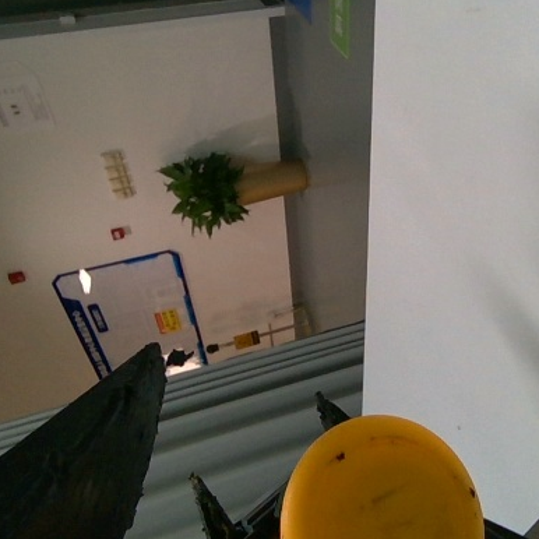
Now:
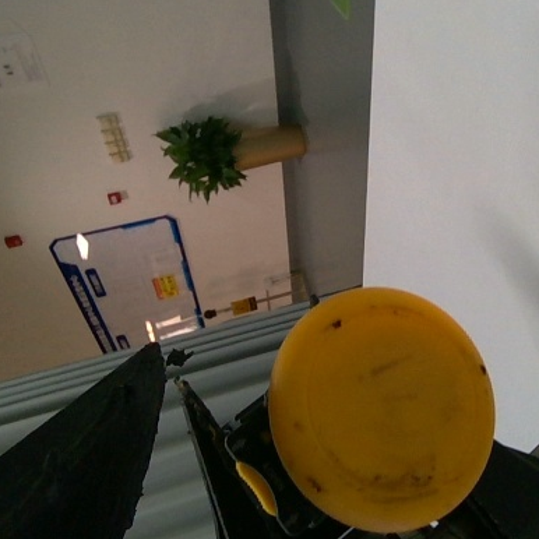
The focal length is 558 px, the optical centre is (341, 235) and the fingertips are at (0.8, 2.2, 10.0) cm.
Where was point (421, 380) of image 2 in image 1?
[416, 507]
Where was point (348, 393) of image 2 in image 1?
[351, 523]
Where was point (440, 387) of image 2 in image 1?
[434, 512]
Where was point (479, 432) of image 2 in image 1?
out of view
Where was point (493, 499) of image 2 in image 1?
out of view
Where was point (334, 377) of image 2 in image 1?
[338, 507]
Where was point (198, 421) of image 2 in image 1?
[213, 519]
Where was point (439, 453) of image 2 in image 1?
out of view
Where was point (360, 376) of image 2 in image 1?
[362, 506]
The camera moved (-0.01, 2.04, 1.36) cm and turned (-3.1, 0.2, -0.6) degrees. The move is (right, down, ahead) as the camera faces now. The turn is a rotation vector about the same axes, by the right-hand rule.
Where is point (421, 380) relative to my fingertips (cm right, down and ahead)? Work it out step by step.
Match in image 1: (416, 507)
Lens distortion: small
Without the rotation = (416, 507) rotated by (3.1, -0.2, 0.6) degrees = (410, 471)
Parallax in y = 471 − 380 = 91 px
Pixels from centre = 471 − 235 = 236 px
Depth = (focal length × move down − pixels from centre × move ahead) ÷ parallax = (558 × 2.04 − 236 × 1.36) ÷ 91 = (1138.32 − 320.96) ÷ 91 = 817.36 ÷ 91 = 9.0 cm
Right of the camera = (x − centre x) × depth ÷ focal length = (421 − 341) × 9.0 ÷ 558 = 1.3 cm
Down from the camera = (y − centre y) × depth ÷ focal length = (380 − 235) × 9.0 ÷ 558 = 2.3 cm
From the fingertips = (right, down, depth) − fingertips = (1.3, 2.3, 9.0) − (0.8, 2.2, 10.0) = (0.5, 0.1, -1.0) cm
Would the fingertips close on that exact spot? yes
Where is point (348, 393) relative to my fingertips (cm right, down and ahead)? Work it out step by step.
Match in image 1: (351, 523)
Lens distortion: small
Without the rotation = (351, 523) rotated by (3.1, -0.2, 0.6) degrees = (346, 486)
Parallax in y = 486 − 393 = 93 px
Pixels from centre = 486 − 235 = 251 px
Depth = (focal length × move down − pixels from centre × move ahead) ÷ parallax = (558 × 2.04 − 251 × 1.36) ÷ 93 = (1138.32 − 341.36) ÷ 93 = 796.96 ÷ 93 = 8.6 cm
Right of the camera = (x − centre x) × depth ÷ focal length = (348 − 341) × 8.6 ÷ 558 = 0.1 cm
Down from the camera = (y − centre y) × depth ÷ focal length = (393 − 235) × 8.6 ÷ 558 = 2.4 cm
From the fingertips = (right, down, depth) − fingertips = (0.1, 2.4, 8.6) − (0.8, 2.2, 10.0) = (-0.7, 0.2, -1.4) cm
Would the fingertips close on that exact spot? yes
